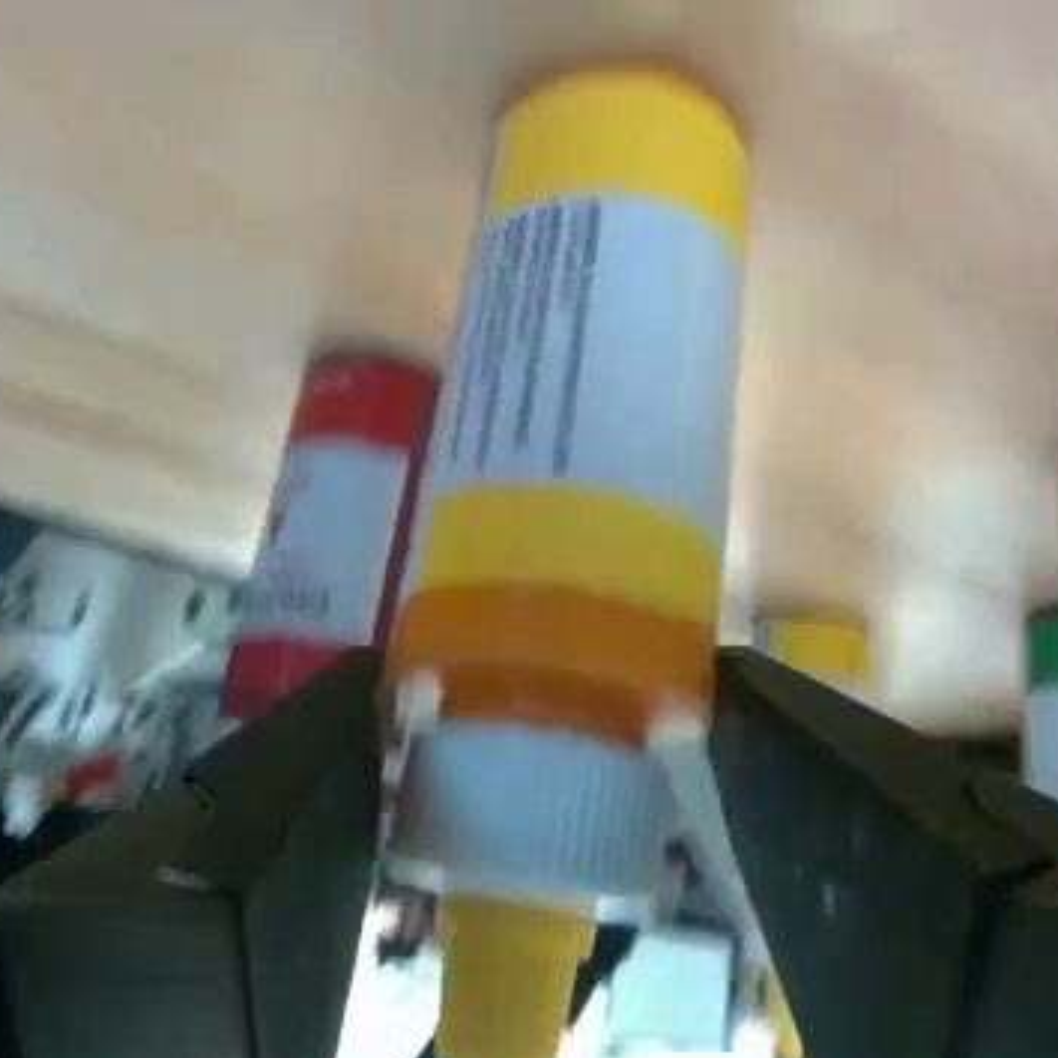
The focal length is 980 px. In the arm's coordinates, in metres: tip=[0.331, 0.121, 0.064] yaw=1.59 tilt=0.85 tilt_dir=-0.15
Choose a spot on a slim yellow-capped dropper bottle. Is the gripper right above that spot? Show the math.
Slim yellow-capped dropper bottle: pixel (578, 476)
Spot straight below the gripper: (647, 188)
Error right in the picture ≈ -0.004 m
Error up in the picture ≈ 0.020 m, after correcting for the viewing angle (in raw pixels, the point is below the landing spot)
Picture right, in the arm's axes = (cos(yaw), sin(yaw)) = (cos(1.59), sin(1.59)) = (-0.019, 1.000)
Picture up, in the arm's axes = (-sin(yaw), cos(yaw)) = (-1.000, -0.019)
Move = error right × picture right + error up × picture up = -0.004 × (-0.019, 1.000) + 0.020 × (-1.000, -0.019) = (-0.020, -0.004) m
New position = tip + move = (0.331, 0.121) + (-0.020, -0.004) = (0.311, 0.117) m
Distance to move = √((-0.020)² + (-0.004)²) = 0.02040 m
Lined up (within 0.02 m)? 0.02040 ≥ 0.02, so no
